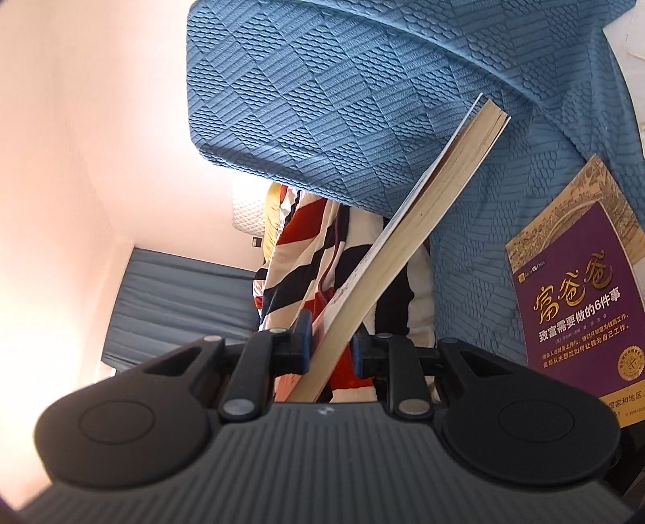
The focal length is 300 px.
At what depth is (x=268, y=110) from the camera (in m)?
0.417

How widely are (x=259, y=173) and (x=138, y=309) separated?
296.3cm

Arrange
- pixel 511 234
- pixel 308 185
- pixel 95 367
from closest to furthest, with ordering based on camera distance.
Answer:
pixel 511 234
pixel 308 185
pixel 95 367

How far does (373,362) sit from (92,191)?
3119mm

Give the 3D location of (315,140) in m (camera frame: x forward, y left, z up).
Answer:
(0.453, 0.019, 0.173)

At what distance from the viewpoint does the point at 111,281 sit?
103.60 inches

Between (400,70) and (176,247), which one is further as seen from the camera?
(176,247)

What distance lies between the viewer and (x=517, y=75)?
0.260 meters

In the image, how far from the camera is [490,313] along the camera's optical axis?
37.8 centimetres

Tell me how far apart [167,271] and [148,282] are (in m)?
0.251

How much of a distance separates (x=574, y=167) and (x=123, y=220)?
10.786 ft

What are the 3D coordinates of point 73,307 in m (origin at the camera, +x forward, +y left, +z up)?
(2.091, 2.455, -0.556)

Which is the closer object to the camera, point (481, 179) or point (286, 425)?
point (286, 425)

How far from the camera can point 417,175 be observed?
0.473 m

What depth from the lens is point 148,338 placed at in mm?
2615

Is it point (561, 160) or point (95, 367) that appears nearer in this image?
point (561, 160)

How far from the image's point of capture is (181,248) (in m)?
2.905

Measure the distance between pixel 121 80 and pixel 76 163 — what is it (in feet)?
3.634

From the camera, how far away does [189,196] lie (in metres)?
2.197

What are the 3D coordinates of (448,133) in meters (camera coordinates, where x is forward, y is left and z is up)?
(0.397, -0.181, 0.174)

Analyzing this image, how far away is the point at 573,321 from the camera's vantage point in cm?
21.4

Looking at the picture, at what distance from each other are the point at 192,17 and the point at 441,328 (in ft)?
2.067

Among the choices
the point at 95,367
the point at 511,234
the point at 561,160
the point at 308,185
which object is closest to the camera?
the point at 561,160
